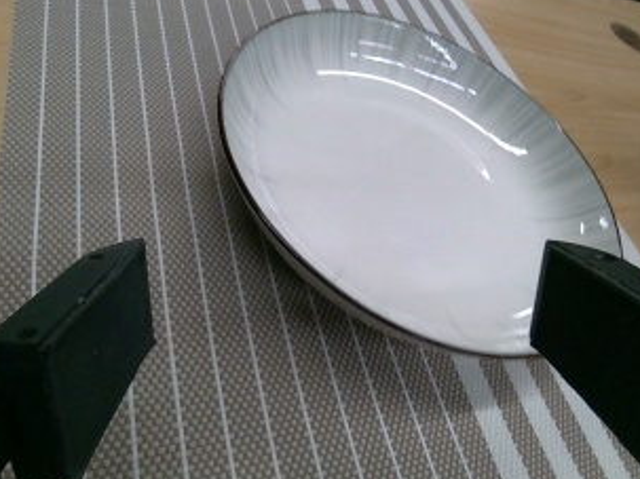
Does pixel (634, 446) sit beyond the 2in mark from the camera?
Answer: Yes.
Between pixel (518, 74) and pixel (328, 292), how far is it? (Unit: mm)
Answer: Approximately 267mm.
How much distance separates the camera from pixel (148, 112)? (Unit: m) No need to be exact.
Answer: Approximately 0.19m.
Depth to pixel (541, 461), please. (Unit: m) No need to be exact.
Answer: Approximately 0.16m.
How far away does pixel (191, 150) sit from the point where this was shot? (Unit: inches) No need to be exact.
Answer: Approximately 7in.
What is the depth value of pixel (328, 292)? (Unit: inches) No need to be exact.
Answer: Approximately 5in.
